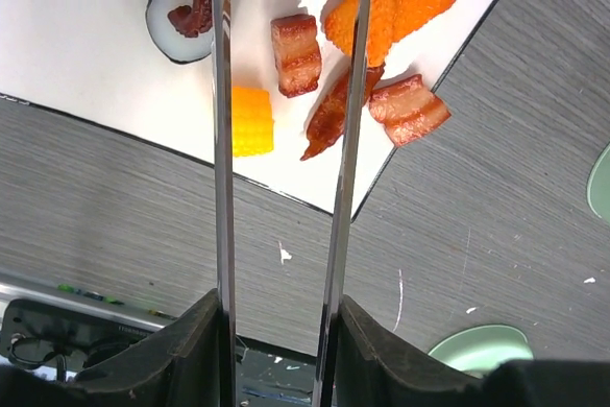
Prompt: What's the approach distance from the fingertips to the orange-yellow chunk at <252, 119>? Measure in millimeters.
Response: 96 millimeters

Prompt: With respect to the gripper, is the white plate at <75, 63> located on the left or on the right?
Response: Left

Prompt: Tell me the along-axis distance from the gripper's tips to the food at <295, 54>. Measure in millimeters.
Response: 116 millimeters

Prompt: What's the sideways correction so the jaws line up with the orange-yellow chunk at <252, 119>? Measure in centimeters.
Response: 1.3 centimeters left

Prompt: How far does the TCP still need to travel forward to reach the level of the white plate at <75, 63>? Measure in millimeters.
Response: 113 millimeters

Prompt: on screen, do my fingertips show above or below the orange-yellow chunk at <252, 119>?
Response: Below

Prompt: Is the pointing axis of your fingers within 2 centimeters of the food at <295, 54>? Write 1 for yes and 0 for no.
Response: 0

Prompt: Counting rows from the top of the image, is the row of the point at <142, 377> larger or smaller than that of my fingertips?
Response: Larger

